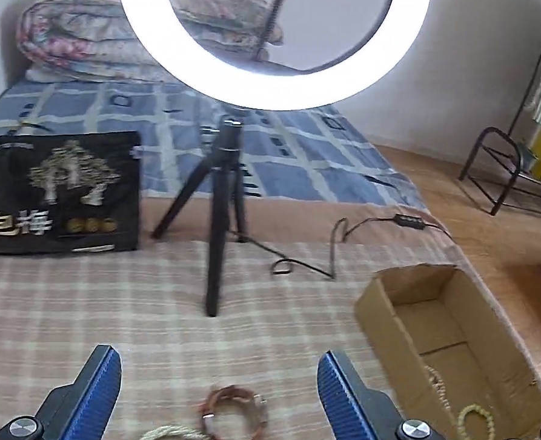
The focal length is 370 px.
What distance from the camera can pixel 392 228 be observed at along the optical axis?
62.8cm

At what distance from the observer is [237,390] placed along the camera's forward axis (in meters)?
0.307

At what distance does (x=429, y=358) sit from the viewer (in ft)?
1.333

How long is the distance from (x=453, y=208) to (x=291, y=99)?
1.532m

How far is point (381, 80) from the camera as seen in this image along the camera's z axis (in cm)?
171.3

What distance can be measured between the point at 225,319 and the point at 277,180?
1.155ft

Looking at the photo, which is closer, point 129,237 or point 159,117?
point 129,237

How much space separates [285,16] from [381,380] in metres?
1.468

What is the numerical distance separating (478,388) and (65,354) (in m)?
0.477

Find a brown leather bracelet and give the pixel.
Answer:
[234, 419]

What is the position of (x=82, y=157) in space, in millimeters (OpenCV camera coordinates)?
(-192, -70, 351)

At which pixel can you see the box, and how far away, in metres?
(382, 300), 0.385 metres

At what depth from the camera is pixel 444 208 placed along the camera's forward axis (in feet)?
5.186

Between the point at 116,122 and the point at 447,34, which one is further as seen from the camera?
the point at 447,34

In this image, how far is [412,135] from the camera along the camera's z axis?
1964mm

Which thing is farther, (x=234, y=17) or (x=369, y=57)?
(x=234, y=17)

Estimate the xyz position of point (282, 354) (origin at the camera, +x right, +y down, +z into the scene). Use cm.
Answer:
(1.5, 13.7, 36.7)

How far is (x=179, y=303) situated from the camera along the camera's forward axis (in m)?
0.387

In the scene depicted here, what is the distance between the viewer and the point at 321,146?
0.884m
